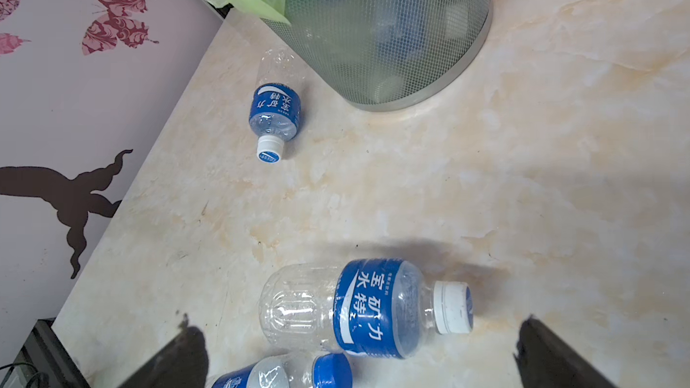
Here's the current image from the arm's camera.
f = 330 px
Input: Should the white cap @ (450, 292) be moved right in order to line up with the stationary gripper?
Output: No.
Input: If the gripper's fingertips can go 2.5 inches, is the bottle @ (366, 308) too far away to reach in a straight line?
Output: Yes.
Input: Assess: does a 8 inches forward motion of the gripper take the fingertips past the white cap @ (450, 292)?
Output: Yes.
